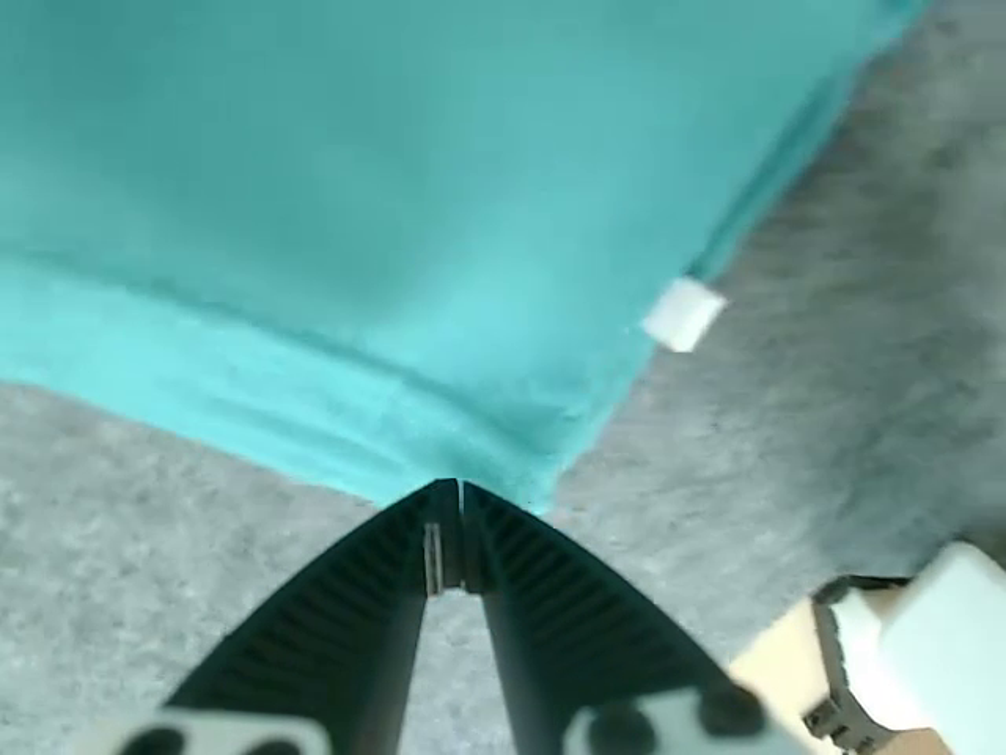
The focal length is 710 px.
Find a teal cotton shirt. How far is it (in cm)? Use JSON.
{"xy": [392, 203], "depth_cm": 14.9}
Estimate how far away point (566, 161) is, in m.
0.15
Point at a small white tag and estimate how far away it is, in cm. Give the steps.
Pixel: (686, 310)
Opposite edges: (660, 344), (704, 285)
Span in the image = sqrt((704 - 660)^2 + (344 - 285)^2) = 74 px
Real span: about 1.7 cm
Distance = focal length * real span / span in the image = 710 * 1.7 / 74 = 16.3 cm
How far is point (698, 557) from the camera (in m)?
0.20
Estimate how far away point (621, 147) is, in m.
0.15
